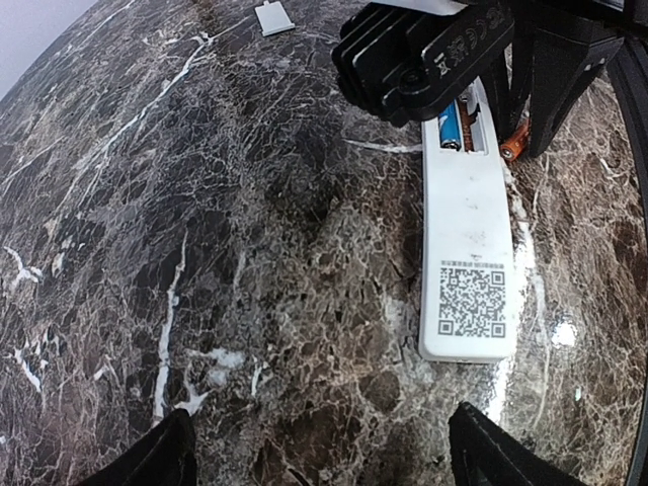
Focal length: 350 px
Scrolling through this picture from its upper end, which of the white remote control or the orange battery at (516, 144) do you come across first?
the orange battery
Suppose two copies of the white remote control slid sideways at the same speed in opposite directions. Which way, right or left, is the one that exits the photo last going?
left
Cropping slivers off the image's lower edge, which object is lost sooner, the blue battery at (449, 131) or the white remote control?
the white remote control
Which side edge, right or left, could the orange battery at (516, 144) reach only after the longer sideways trip?
left
